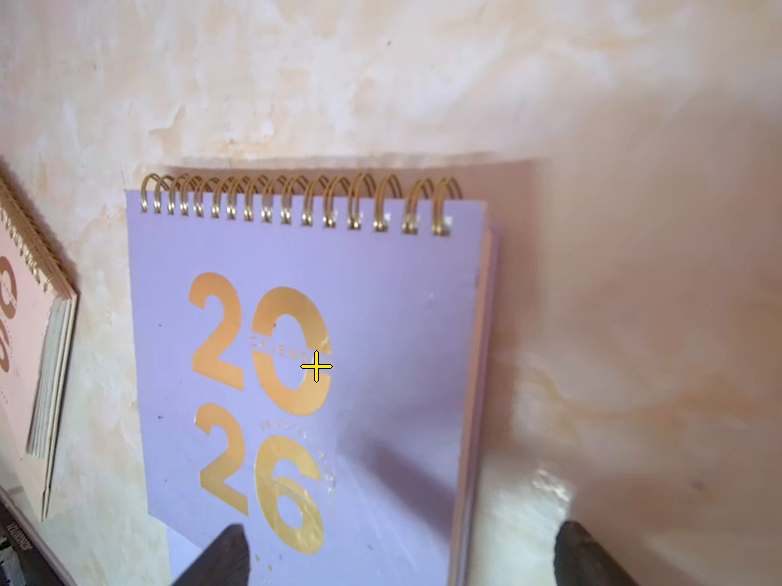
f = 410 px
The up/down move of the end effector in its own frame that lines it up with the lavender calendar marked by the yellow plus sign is 2 cm up.
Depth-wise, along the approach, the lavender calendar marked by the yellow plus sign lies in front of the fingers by 4 cm.
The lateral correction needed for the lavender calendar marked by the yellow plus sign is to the left.
